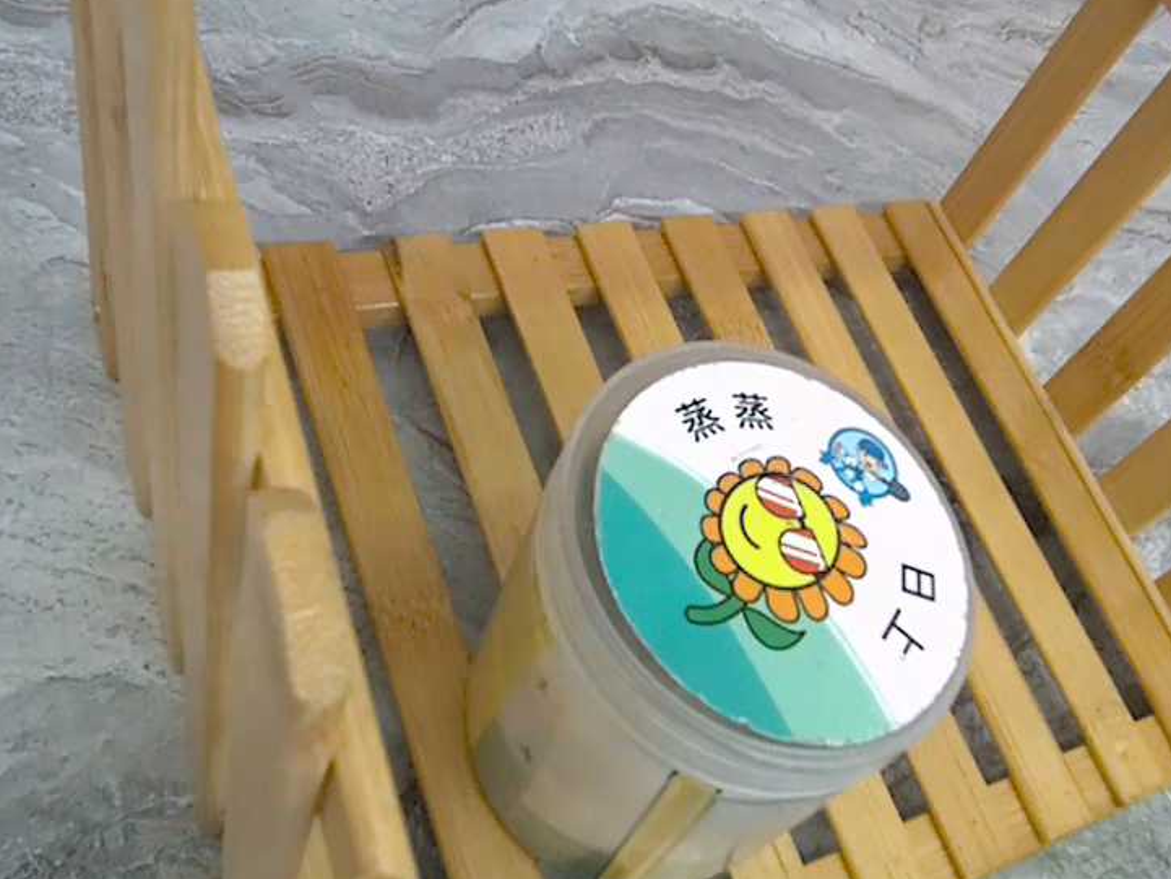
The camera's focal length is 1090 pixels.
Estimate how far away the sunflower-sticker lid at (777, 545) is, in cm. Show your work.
Actual span ≈ 7.3 cm
Edge pixels: (666, 374), (897, 730)
Span in the image = √((897 - 666)² + (730 - 374)²) = 424 px
Distance from the camera = focal length × actual span / span in the image = 1090 × 7.3 / 424 = 18.8 cm
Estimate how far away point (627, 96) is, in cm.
40.8
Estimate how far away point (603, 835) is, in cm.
21.6
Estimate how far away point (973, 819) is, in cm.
28.8
